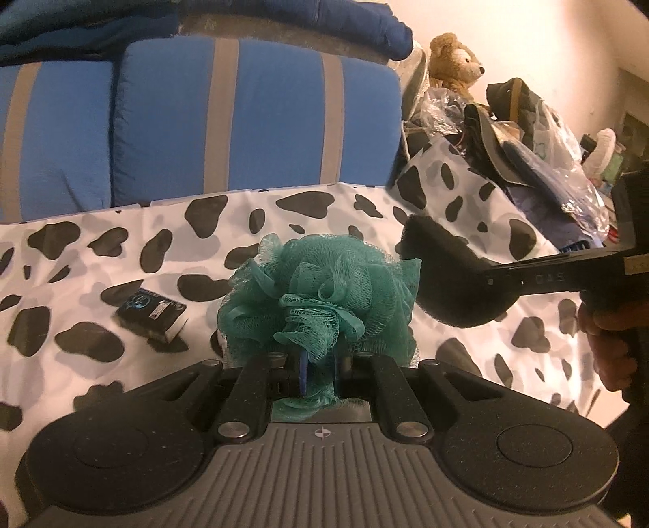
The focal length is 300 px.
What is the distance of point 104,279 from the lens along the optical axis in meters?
0.326

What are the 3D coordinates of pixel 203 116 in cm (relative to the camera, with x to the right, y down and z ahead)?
(-19.8, -25.6, 42.8)

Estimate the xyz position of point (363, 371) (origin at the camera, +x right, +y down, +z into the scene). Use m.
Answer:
(0.014, 0.034, 0.098)

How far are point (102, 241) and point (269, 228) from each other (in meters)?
0.277

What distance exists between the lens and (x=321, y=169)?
56.5 cm

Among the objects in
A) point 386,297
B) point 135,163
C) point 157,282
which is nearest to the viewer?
point 386,297

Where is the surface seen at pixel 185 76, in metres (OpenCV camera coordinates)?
(-0.228, -0.323, 0.390)

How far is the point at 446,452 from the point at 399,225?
541mm

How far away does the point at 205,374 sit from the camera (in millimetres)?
85

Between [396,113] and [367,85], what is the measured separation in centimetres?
9.7

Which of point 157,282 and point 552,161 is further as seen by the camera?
point 552,161

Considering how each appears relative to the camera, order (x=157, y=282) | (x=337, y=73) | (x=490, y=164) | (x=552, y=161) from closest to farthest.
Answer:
(x=157, y=282)
(x=337, y=73)
(x=490, y=164)
(x=552, y=161)

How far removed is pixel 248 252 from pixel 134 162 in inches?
10.10

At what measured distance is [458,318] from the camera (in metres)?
0.241

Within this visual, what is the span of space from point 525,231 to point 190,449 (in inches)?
24.80

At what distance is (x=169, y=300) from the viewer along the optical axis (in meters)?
0.314

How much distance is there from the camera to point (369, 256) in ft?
0.484

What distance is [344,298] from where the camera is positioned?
135 mm

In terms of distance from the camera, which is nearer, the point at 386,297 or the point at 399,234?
the point at 386,297

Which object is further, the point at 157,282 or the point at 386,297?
the point at 157,282

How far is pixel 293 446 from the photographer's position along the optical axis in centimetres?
5.6

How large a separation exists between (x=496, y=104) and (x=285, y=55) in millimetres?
908

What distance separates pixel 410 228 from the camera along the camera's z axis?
28.5 centimetres
